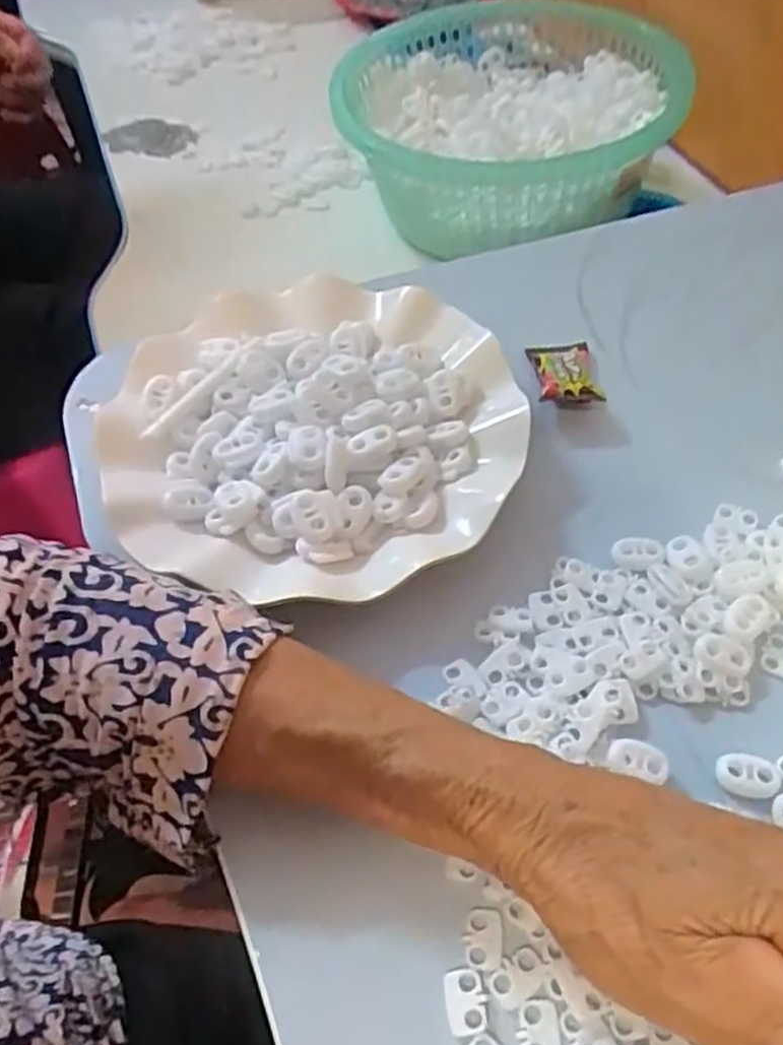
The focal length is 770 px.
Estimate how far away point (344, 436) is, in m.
0.33
